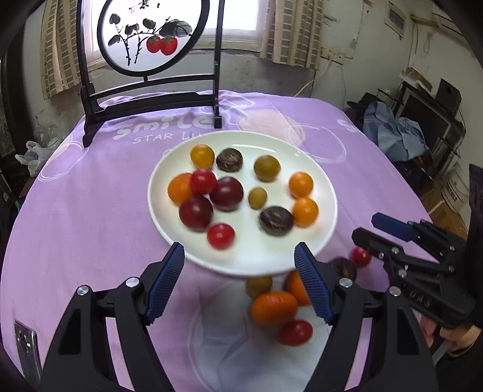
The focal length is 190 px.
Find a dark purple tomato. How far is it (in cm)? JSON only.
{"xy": [196, 210], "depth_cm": 19.6}
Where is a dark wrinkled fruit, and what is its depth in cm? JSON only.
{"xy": [275, 219], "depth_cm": 21.2}
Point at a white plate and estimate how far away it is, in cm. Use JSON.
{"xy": [257, 253], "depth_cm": 20.5}
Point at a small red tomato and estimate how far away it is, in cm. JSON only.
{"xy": [297, 332], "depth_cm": 13.4}
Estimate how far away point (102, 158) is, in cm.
29.4
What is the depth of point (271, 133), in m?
0.388
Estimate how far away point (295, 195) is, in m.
0.255
